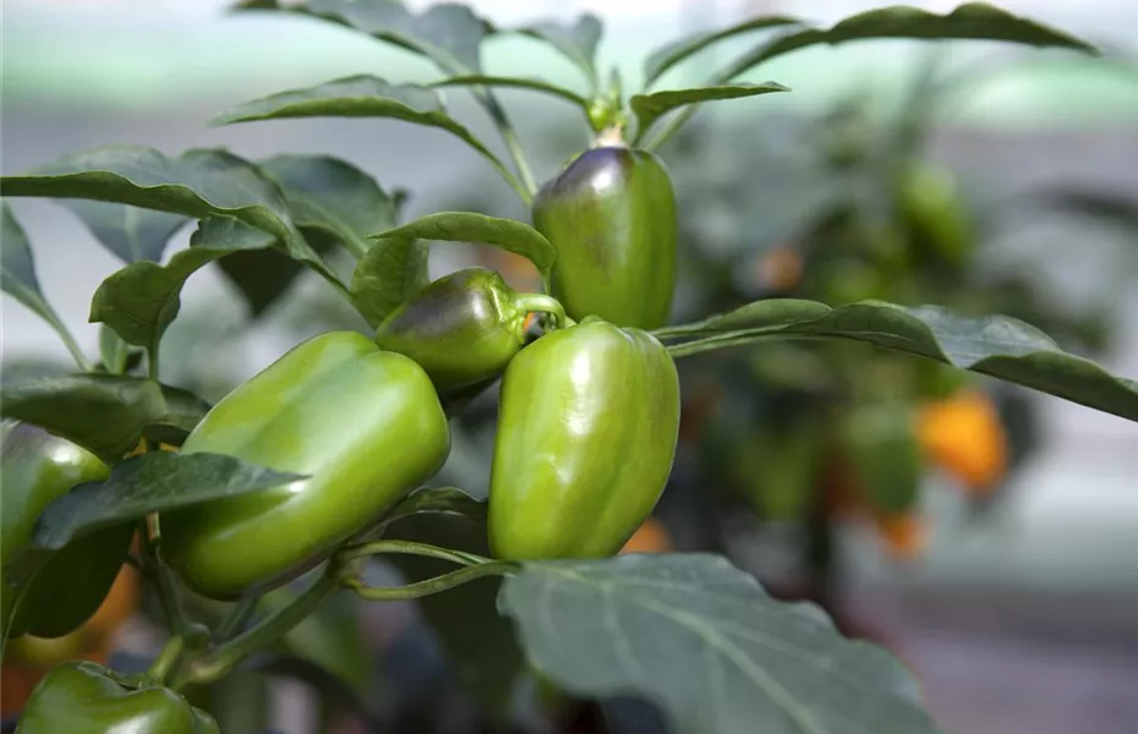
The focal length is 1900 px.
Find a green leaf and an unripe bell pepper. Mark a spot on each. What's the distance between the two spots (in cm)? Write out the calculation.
Green leaf: pixel (360, 107), depth: about 48.9 cm
Unripe bell pepper: pixel (319, 439), depth: about 43.7 cm
Difference in the image plane: about 8.4 cm
Depth difference = 48.9 - 43.7 = 5.2 cm
Distance = sqrt(difference in the image plane^2 + depth difference^2) = sqrt(8.4^2 + 5.2^2) = 9.9 cm
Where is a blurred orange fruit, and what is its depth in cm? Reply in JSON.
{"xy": [966, 439], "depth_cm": 102.8}
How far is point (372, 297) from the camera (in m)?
0.48
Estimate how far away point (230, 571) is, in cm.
43.8
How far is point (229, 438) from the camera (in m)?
0.44
